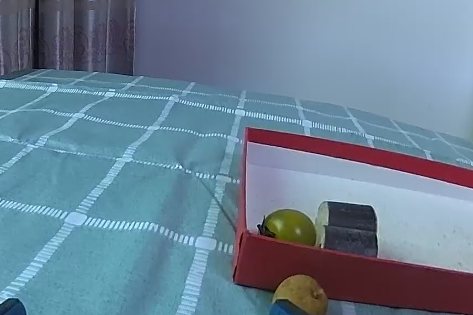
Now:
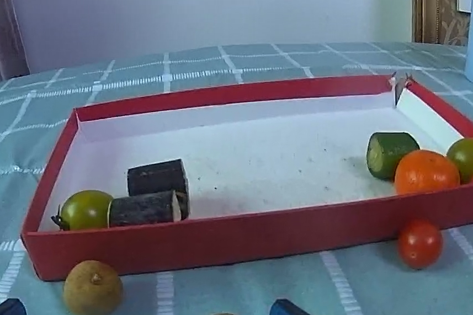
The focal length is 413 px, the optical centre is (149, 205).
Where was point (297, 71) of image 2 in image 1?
[420, 152]
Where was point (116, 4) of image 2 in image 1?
[237, 35]
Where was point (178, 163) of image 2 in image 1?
[369, 208]
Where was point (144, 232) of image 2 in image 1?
[357, 262]
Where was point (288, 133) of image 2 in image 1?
[424, 208]
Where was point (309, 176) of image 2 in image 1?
[446, 250]
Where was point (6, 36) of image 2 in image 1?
[120, 33]
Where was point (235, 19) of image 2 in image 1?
[346, 83]
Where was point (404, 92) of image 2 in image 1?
out of view
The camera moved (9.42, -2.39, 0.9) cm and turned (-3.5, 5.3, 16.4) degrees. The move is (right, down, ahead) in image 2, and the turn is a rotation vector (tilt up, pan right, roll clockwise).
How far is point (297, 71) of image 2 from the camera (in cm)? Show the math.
Match in image 1: (420, 152)
Lens distortion: too large to triangulate
Depth ~ 47.6 cm
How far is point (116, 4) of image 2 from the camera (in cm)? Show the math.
Match in image 1: (237, 35)
Lens distortion: too large to triangulate
Depth ~ 113.3 cm
